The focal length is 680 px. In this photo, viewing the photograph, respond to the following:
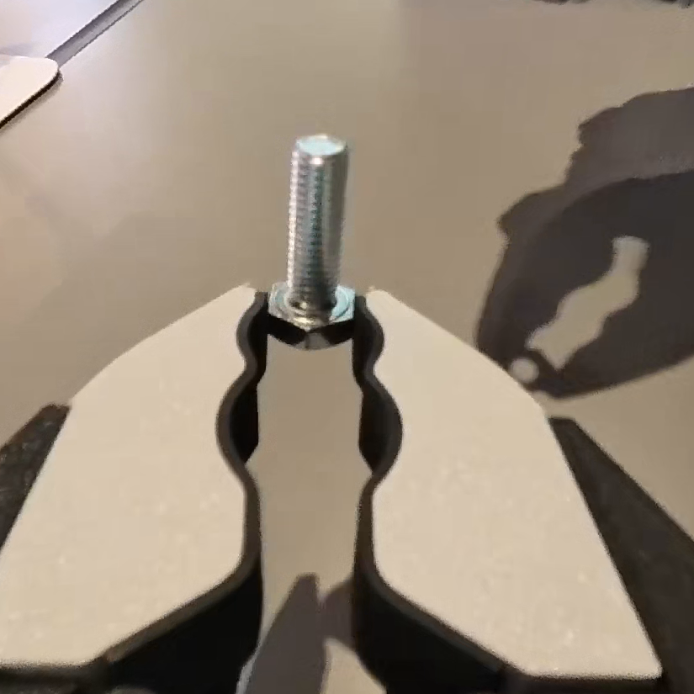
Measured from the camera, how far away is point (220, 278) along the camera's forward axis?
11.17 inches

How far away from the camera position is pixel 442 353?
10.8 cm

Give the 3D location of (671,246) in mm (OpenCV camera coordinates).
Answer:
(117, -37, 253)

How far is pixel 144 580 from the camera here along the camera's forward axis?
0.069m

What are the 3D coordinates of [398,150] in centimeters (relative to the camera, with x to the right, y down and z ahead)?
(2.3, -9.3, 32.2)

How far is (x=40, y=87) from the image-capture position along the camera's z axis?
0.430m

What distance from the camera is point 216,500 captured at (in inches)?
3.12

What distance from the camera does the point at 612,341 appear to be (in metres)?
0.229

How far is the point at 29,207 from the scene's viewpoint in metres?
0.347

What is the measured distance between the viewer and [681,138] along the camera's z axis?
11.53 inches

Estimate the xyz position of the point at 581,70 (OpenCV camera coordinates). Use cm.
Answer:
(11.4, -13.6, 34.0)

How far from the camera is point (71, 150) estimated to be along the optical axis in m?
0.377
